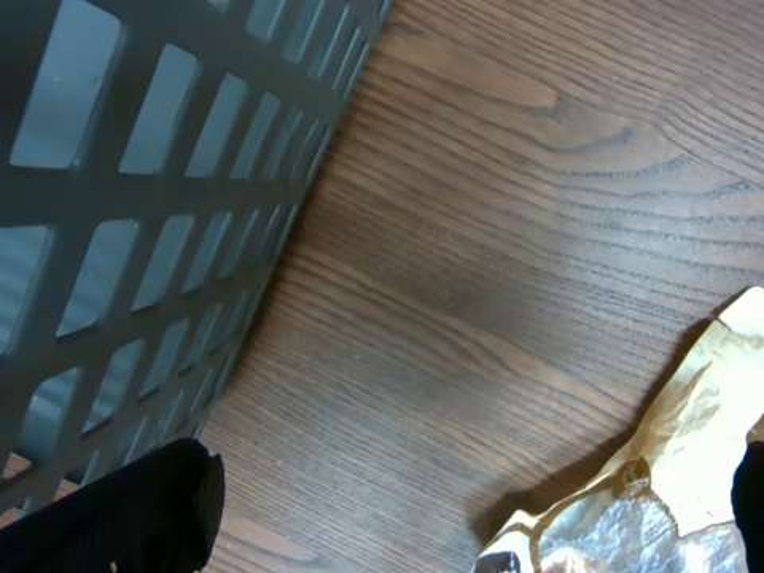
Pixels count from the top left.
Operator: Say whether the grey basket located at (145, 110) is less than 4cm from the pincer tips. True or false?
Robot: false
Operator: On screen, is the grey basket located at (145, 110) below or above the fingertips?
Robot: above
